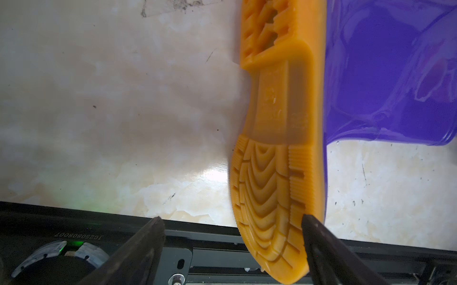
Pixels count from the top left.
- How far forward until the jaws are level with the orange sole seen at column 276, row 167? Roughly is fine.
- About 3 cm.
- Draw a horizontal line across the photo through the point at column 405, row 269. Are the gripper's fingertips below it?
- No.
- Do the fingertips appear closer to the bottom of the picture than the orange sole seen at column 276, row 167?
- Yes.
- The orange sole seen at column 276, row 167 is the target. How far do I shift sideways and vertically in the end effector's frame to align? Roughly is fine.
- Right 3 cm, up 2 cm.
